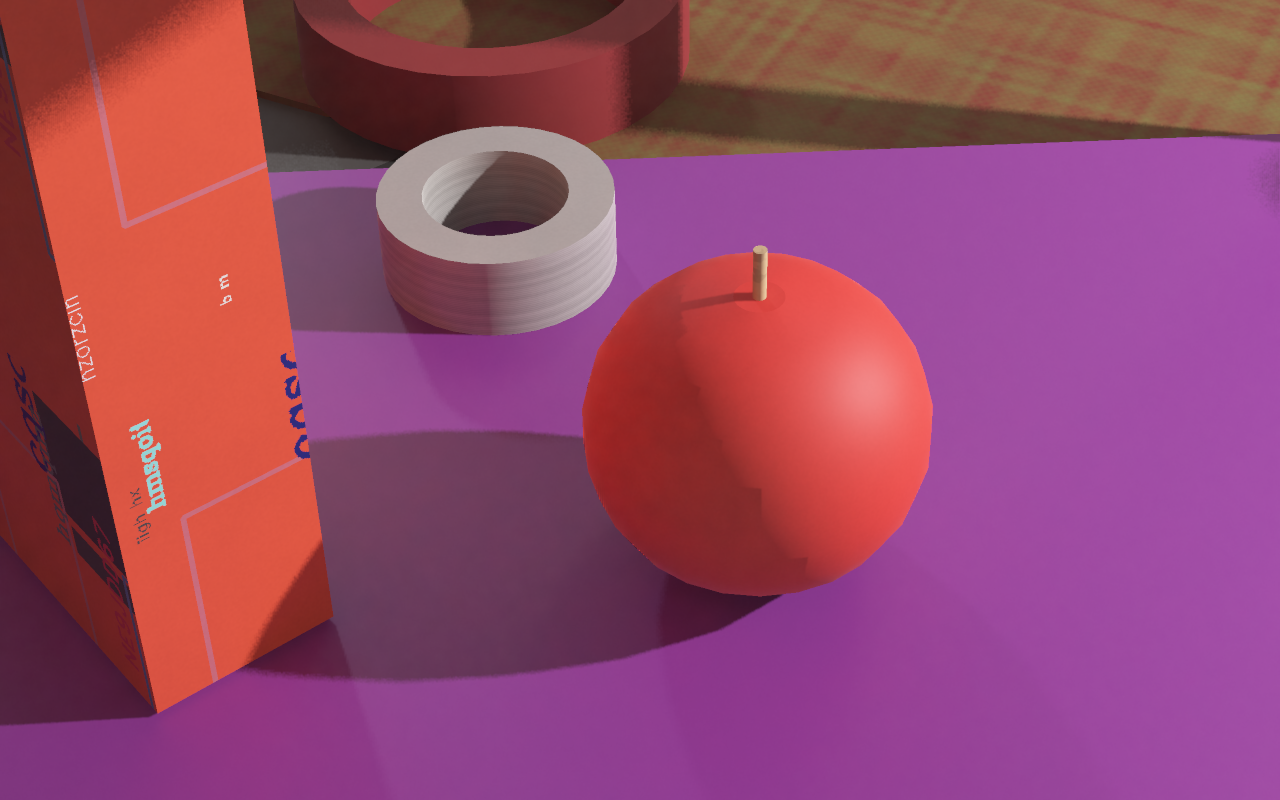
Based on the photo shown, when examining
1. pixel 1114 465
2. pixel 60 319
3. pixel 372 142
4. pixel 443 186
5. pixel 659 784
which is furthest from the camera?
pixel 372 142

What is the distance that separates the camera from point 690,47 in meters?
0.60

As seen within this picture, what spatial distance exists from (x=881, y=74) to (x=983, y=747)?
9.37 inches

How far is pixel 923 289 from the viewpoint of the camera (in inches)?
19.73

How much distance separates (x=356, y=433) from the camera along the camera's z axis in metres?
0.47

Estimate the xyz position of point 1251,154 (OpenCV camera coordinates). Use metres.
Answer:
(0.143, -0.058, 0.538)

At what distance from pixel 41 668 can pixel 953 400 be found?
188mm

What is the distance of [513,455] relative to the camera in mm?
462

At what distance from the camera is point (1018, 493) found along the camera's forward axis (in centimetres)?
45.1

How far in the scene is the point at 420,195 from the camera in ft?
1.64

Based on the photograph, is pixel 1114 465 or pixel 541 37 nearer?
pixel 1114 465

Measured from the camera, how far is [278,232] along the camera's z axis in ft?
1.71

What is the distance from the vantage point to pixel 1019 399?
18.59 inches

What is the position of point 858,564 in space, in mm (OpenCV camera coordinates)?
(40, 30, 417)

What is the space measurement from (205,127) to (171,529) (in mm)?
75

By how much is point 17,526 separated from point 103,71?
5.04 inches

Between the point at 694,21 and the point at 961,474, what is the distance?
0.659 ft

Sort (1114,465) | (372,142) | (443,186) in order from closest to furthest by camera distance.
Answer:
(1114,465) → (443,186) → (372,142)

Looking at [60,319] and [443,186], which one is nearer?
[60,319]

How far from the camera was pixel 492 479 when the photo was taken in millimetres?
456

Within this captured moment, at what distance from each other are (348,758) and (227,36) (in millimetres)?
131

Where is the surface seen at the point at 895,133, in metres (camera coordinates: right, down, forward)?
(0.063, -0.066, 0.569)

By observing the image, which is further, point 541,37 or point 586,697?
point 541,37
